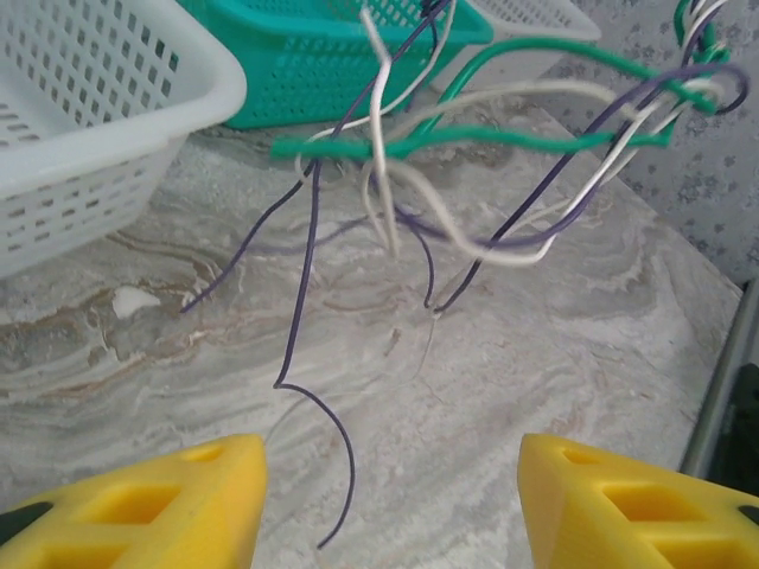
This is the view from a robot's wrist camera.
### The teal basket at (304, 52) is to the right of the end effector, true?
Nope.

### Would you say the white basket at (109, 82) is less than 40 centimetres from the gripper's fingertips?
Yep.

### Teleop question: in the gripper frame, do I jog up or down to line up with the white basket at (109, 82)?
Up.

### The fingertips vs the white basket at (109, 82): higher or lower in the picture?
Lower.

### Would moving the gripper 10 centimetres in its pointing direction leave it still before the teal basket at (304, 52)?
Yep.

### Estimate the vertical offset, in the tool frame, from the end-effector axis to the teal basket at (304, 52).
Up by 7.8 centimetres.

